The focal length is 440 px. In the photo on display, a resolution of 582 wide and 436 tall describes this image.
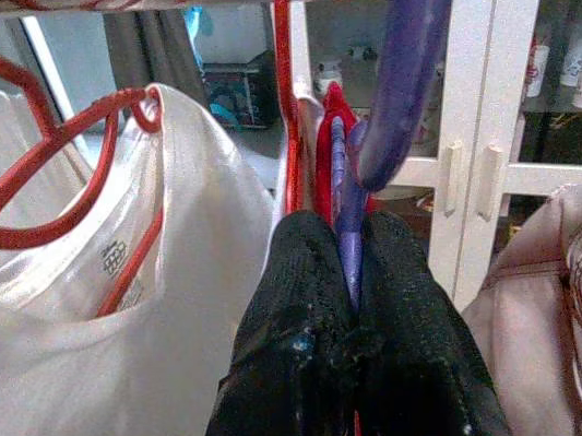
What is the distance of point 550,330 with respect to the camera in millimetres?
260

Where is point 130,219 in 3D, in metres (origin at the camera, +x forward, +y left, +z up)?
(0.260, 0.093, 0.000)

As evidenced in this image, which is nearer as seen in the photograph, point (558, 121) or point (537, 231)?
point (537, 231)

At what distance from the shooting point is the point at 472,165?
819 millimetres

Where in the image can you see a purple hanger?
[404,71]

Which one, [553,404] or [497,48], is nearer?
[553,404]

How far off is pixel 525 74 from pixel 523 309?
602 millimetres

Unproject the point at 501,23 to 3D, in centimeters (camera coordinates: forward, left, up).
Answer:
(64.4, -32.1, 29.6)

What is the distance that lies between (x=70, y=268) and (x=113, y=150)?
0.208ft

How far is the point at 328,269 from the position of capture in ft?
0.23

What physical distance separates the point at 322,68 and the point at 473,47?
290 millimetres

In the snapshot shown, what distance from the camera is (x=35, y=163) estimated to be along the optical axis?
0.579 feet

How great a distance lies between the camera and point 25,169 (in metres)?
0.17

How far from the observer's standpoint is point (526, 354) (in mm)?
267

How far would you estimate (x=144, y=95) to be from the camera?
0.25 m

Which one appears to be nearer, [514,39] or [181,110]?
[181,110]

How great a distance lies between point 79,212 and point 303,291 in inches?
6.99

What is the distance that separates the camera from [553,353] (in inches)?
10.03
